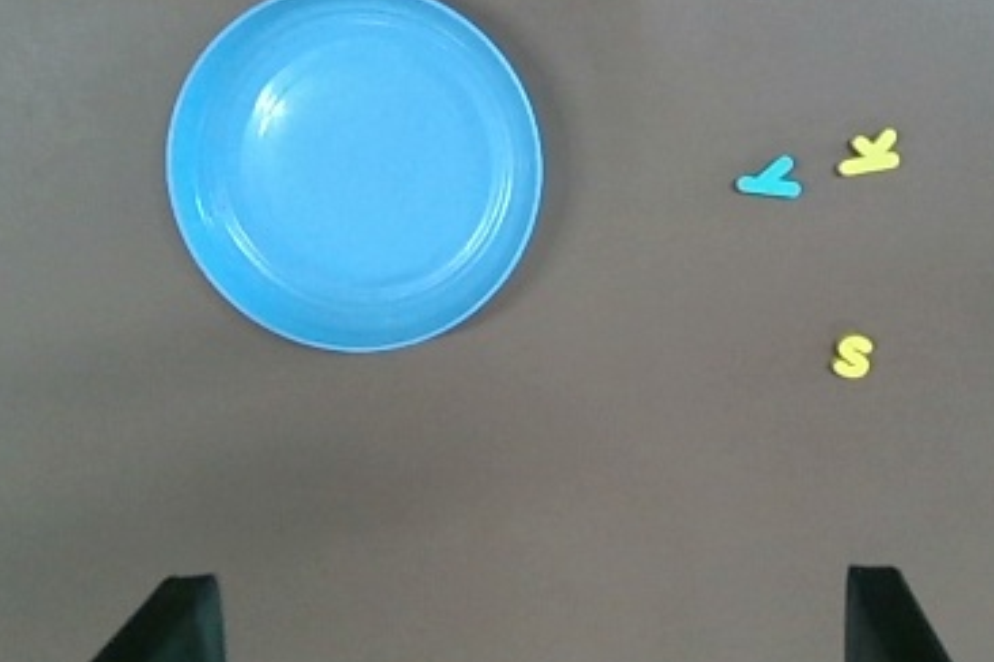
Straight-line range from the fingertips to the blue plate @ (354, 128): 44.1 centimeters.
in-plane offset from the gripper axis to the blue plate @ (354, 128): 12.8 centimeters to the left, 6.1 centimeters up.
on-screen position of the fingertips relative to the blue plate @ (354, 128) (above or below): Below.
